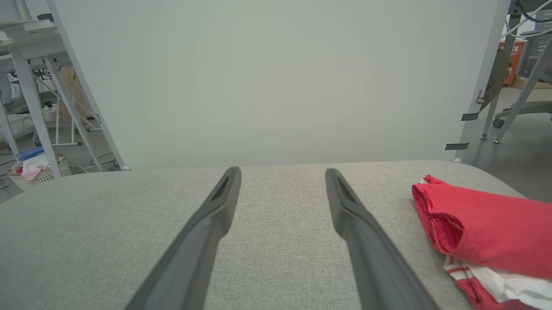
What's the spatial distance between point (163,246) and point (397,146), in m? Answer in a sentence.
As the crow flies, point (163,246) to point (397,146) is 0.661 m.
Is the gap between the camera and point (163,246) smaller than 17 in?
yes
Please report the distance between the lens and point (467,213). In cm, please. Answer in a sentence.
Point (467,213) has a depth from the camera of 23.3 cm.
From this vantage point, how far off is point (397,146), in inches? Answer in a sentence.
The depth of point (397,146) is 25.5 in.
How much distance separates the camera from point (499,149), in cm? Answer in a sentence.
From the lens, point (499,149) is about 119.9 cm away.
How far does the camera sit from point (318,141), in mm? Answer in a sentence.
Looking through the camera, point (318,141) is about 670 mm away.
